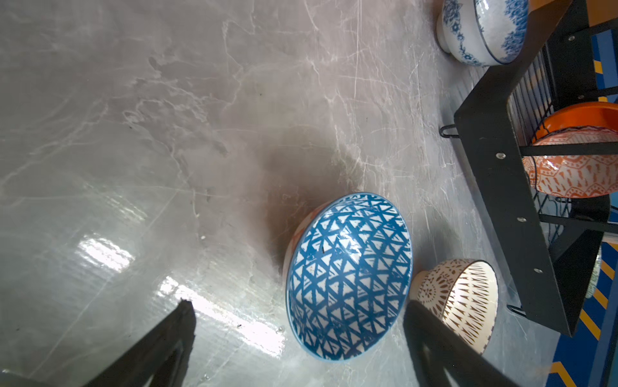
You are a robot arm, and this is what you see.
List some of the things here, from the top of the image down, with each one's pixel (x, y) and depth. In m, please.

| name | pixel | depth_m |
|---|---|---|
| blue patterned bowl | [502, 24] | 0.267 |
| blue floral white bowl | [476, 32] | 0.215 |
| blue floral white bowl | [349, 274] | 0.209 |
| brown patterned cup | [463, 293] | 0.278 |

